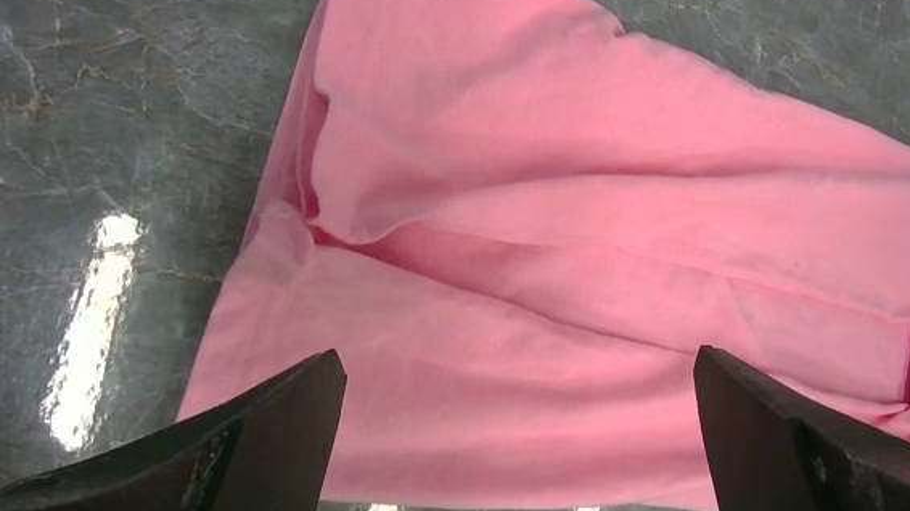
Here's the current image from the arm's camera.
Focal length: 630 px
(1) Project the fingertip-to-pink fabric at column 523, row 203 vector onto the approach axis: how long is it in inches? Digits only.
Solution: 4.1
(2) Is the gripper's aim off the pink fabric by no more than 0.7 inches? (yes/no)
Solution: no
